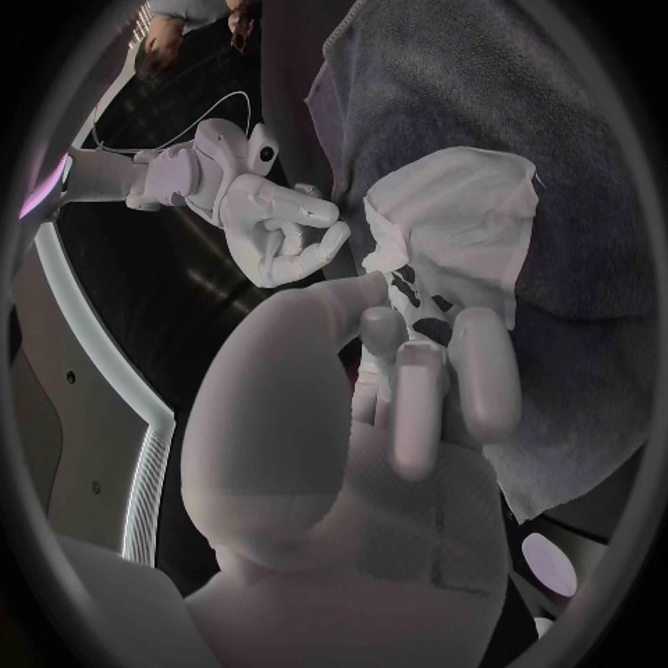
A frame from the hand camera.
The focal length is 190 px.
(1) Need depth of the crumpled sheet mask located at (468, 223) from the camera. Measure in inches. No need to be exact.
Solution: 3 inches
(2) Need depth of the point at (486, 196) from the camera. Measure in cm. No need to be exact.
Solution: 6 centimeters
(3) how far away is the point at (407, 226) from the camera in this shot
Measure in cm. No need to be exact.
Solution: 13 centimeters
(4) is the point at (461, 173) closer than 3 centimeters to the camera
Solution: no
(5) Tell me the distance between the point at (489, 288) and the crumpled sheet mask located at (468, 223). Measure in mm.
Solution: 30 millimeters
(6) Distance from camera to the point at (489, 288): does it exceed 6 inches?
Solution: no
